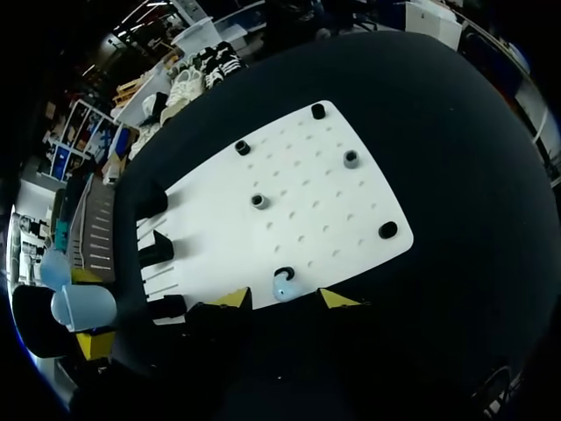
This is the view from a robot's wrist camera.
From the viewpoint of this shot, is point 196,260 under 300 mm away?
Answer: yep
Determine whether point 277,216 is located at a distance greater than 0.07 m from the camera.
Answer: yep
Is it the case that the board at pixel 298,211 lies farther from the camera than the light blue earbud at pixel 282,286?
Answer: yep
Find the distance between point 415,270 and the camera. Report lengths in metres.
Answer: Approximately 0.111 m.
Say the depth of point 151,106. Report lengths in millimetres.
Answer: Roughly 587 mm.
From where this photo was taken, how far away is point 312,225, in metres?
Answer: About 0.137 m from the camera.
